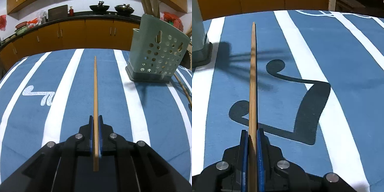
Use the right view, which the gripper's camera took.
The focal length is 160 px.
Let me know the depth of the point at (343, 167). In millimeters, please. Approx. 117 mm.
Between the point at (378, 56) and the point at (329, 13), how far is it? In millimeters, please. Approx. 162 mm.
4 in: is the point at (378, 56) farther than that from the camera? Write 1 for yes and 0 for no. 1
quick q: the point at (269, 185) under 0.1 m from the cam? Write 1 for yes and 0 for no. 1
